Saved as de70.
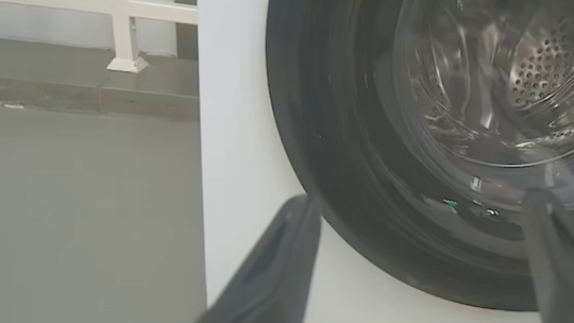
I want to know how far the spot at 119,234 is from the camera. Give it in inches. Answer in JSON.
{"estimate_in": 38.8}
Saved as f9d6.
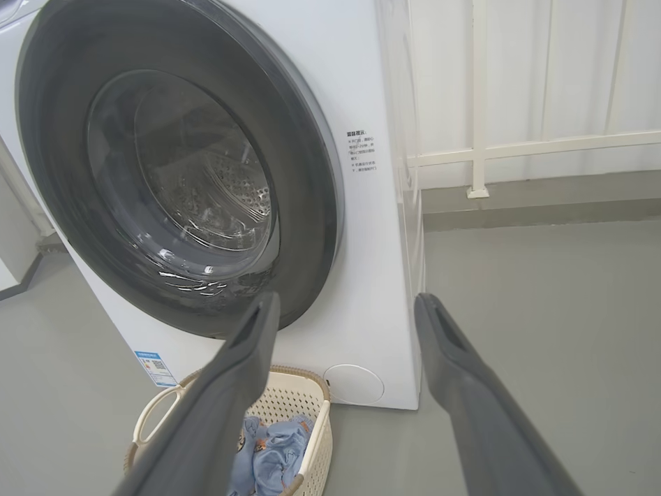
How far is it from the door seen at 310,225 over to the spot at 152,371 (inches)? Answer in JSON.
{"estimate_in": 23.3}
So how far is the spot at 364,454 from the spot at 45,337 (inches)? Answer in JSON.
{"estimate_in": 46.9}
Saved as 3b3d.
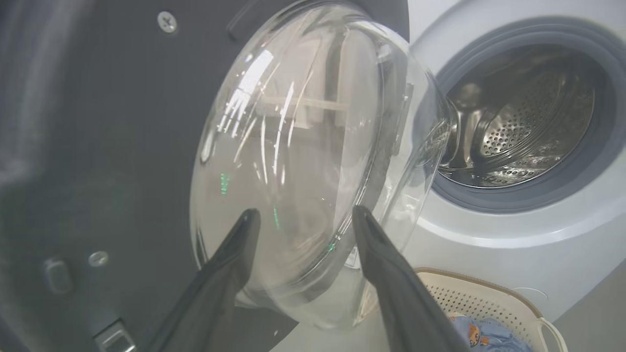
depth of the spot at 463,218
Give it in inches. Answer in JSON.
{"estimate_in": 20.6}
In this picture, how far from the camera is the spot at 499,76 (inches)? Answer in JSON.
{"estimate_in": 15.2}
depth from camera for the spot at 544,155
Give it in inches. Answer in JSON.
{"estimate_in": 17.0}
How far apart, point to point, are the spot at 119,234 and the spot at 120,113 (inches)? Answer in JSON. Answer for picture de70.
{"estimate_in": 19.7}
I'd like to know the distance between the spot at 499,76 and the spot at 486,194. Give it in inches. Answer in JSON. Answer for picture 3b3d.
{"estimate_in": 9.2}
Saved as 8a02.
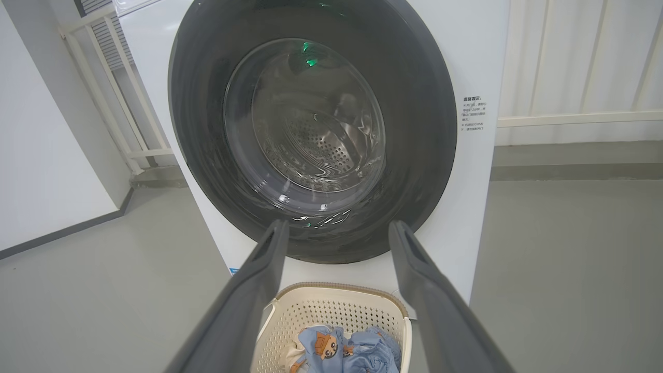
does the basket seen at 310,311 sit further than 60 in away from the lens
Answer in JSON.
{"estimate": false}
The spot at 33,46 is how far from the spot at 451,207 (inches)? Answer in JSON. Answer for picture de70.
{"estimate_in": 55.2}
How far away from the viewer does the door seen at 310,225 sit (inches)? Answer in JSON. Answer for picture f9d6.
{"estimate_in": 16.5}
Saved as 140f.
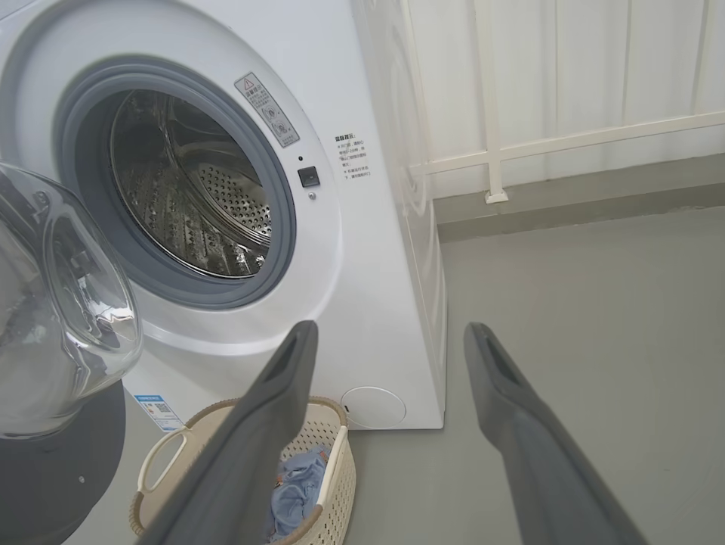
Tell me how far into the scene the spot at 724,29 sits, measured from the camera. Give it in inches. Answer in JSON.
{"estimate_in": 39.1}
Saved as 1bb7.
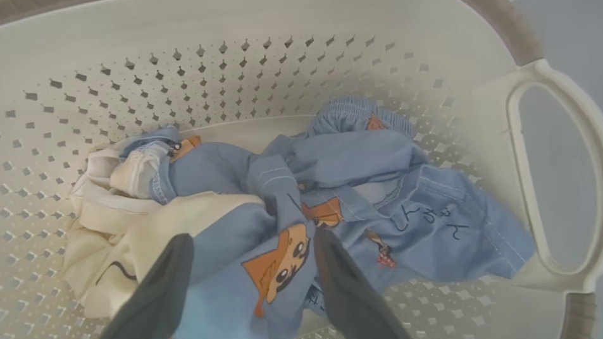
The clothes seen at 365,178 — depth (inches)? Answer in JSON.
{"estimate_in": 7.3}
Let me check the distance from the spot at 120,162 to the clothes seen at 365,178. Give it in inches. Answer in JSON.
{"estimate_in": 6.6}
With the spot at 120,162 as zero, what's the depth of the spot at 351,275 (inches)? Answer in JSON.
{"estimate_in": -5.3}
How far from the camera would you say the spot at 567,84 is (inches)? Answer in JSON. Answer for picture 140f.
{"estimate_in": 45.1}
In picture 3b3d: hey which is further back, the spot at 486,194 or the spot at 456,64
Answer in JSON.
{"estimate": "spot at 486,194"}
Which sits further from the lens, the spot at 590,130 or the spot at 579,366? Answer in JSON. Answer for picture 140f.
{"estimate": "spot at 590,130"}
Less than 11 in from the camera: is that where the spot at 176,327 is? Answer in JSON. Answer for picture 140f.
{"estimate": false}
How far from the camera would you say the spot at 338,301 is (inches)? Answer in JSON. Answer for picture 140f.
{"estimate_in": 20.3}
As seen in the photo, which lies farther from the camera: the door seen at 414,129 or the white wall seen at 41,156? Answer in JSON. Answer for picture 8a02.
{"estimate": "white wall"}
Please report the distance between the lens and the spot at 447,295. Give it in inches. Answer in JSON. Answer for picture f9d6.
{"estimate_in": 36.0}
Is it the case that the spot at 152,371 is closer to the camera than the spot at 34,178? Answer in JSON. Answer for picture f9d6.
{"estimate": false}
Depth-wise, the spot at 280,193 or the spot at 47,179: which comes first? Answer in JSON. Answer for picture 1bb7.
{"estimate": "spot at 280,193"}
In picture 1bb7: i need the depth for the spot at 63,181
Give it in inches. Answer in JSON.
{"estimate_in": 7.2}
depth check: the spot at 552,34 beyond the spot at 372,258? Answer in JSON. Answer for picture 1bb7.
{"estimate": true}
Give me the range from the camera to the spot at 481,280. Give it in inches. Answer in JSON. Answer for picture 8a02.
{"estimate_in": 27.2}
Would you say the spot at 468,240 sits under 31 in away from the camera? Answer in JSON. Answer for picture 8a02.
{"estimate": true}
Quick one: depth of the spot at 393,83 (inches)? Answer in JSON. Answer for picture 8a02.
{"estimate_in": 12.9}
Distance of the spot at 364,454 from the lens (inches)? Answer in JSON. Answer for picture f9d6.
{"estimate_in": 22.4}
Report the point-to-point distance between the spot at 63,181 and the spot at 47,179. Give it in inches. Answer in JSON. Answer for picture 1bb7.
{"estimate_in": 0.5}
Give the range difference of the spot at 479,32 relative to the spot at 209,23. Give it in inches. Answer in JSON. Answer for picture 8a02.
{"estimate_in": -2.1}
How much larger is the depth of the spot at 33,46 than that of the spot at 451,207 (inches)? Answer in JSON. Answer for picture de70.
{"estimate_in": 43.4}
